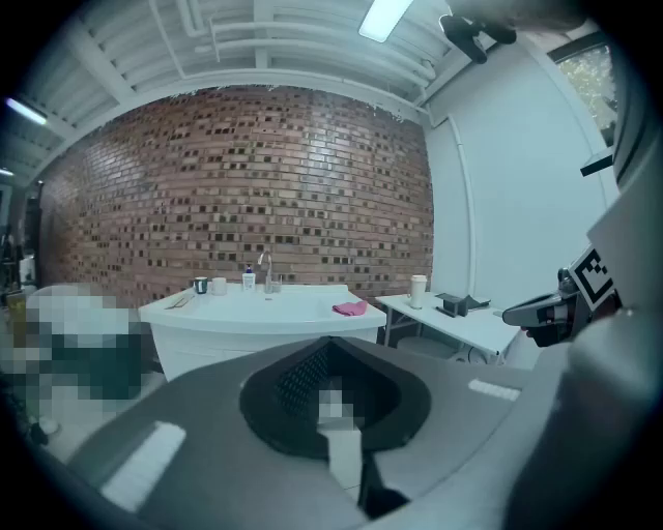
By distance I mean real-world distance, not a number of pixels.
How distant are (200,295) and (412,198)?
5.632 feet

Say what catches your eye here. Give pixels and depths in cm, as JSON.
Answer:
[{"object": "vanity", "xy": [259, 310], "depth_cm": 63.3}]

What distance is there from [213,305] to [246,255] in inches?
15.21

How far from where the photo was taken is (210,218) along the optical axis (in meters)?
0.830

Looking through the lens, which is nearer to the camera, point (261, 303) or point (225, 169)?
point (261, 303)

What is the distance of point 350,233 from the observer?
108.7cm

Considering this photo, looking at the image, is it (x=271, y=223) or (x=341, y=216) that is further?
(x=341, y=216)

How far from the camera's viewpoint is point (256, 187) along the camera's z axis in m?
0.895

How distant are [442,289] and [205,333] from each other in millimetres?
1627

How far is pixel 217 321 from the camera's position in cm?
43.8

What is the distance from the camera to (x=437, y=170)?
119.7 cm

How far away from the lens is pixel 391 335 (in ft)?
3.676

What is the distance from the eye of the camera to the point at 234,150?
0.829 meters

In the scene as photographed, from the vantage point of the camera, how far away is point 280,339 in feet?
1.747

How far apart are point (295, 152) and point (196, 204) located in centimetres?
75.6

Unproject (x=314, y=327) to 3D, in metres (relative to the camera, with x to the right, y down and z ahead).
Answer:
(-0.063, 0.230, 0.529)

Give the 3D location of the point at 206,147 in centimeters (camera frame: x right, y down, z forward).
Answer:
(-87.9, -81.4, 76.6)

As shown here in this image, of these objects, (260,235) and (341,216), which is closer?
(260,235)
